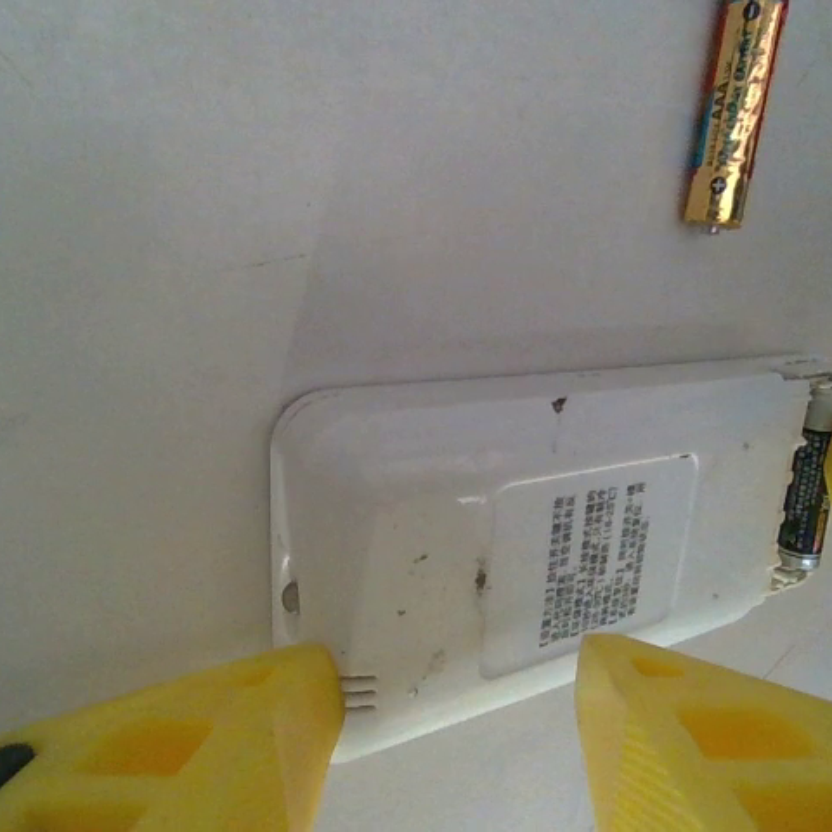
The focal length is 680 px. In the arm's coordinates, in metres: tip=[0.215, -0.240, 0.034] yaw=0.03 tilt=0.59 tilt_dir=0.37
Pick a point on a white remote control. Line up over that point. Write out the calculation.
White remote control: pixel (487, 522)
Going straight down, the gripper lands at: (444, 665)
Error right in the picture ≈ 0.007 m
Error up in the picture ≈ 0.021 m
Picture right, in the arm's axes = (cos(yaw), sin(yaw)) = (cos(0.03), sin(0.03)) = (1.000, 0.030)
Picture up, in the arm's axes = (-sin(yaw), cos(yaw)) = (-0.030, 1.000)
Move = error right · picture right + error up · picture up = 0.007 · (1.000, 0.030) + 0.021 · (-0.030, 1.000) = (0.006, 0.021) m
Goal = tip + move = (0.215, -0.240) + (0.006, 0.021) = (0.221, -0.219) m
Distance to move = √(0.006² + 0.021²) = 0.022 m
Lined up already (within 0.02 m)? 0.022 ≥ 0.02, so no
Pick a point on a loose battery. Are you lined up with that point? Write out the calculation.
Loose battery: pixel (734, 113)
Going straight down, the gripper lands at: (444, 665)
Error right in the picture ≈ 0.062 m
Error up in the picture ≈ 0.076 m
Picture right, in the arm's axes = (cos(yaw), sin(yaw)) = (cos(0.03), sin(0.03)) = (1.000, 0.030)
Picture up, in the arm's axes = (-sin(yaw), cos(yaw)) = (-0.030, 1.000)
Move = error right · picture right + error up · picture up = 0.062 · (1.000, 0.030) + 0.076 · (-0.030, 1.000) = (0.060, 0.078) m
Goal = tip + move = (0.215, -0.240) + (0.060, 0.078) = (0.275, -0.162) m
Distance to move = √(0.060² + 0.078²) = 0.098 m
Lined up (within 0.02 m)? 0.098 ≥ 0.02, so no
